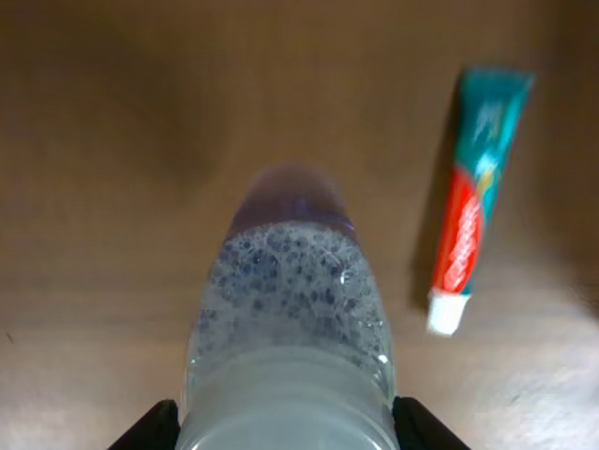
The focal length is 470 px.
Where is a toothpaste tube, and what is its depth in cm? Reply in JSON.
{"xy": [493, 88], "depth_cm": 25.0}
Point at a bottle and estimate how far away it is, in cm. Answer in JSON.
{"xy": [288, 449], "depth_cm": 7.7}
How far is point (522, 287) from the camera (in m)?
0.282
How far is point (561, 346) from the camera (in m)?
0.290
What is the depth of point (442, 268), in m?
0.265
